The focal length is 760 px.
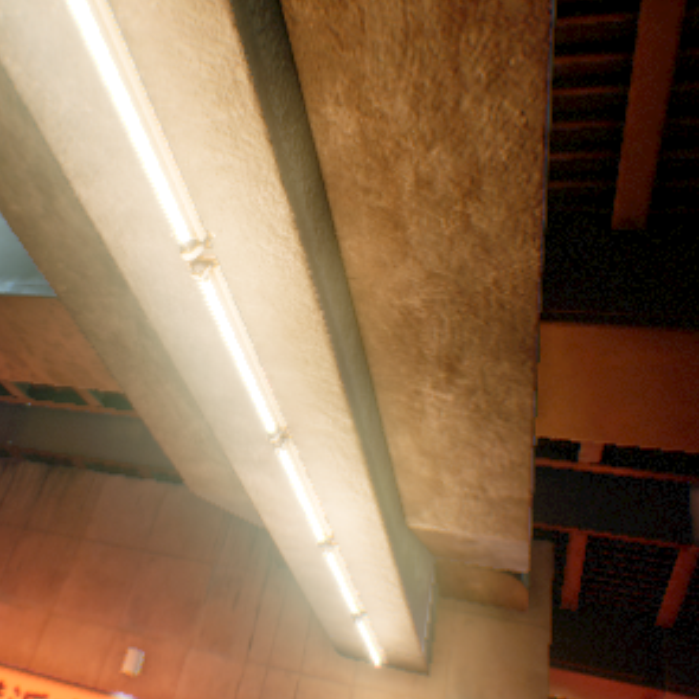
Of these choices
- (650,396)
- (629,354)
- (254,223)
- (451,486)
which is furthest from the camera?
(451,486)

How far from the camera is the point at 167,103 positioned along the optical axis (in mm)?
4084

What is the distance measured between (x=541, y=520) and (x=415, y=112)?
1114 centimetres

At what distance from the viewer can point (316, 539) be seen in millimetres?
9162

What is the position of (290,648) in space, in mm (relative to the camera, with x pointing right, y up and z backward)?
(-1134, -5165, -13573)

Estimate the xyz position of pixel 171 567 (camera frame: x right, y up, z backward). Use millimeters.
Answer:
(-3542, -4204, -14710)

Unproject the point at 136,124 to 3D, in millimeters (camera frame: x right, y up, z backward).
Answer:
(-1222, 1285, -4104)

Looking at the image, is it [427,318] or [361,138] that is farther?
[427,318]

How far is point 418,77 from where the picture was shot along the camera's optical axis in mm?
4426

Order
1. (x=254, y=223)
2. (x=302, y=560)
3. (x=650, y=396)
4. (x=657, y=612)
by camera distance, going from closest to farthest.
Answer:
1. (x=254, y=223)
2. (x=650, y=396)
3. (x=302, y=560)
4. (x=657, y=612)

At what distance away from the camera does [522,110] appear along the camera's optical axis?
4.51 metres

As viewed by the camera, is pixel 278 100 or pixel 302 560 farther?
pixel 302 560

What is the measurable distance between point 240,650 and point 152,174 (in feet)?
36.9

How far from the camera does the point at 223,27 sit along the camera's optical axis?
363cm

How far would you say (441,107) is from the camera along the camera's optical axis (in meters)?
4.58

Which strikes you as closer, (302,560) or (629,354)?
(629,354)

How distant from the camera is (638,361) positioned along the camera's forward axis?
7.63 metres

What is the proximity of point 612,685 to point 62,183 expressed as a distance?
15134mm

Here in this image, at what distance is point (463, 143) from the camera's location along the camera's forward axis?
4.77 meters

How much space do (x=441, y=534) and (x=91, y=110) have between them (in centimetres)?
748

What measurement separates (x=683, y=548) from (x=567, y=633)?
12.0 ft

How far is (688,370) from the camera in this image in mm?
7610

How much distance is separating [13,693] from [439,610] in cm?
782
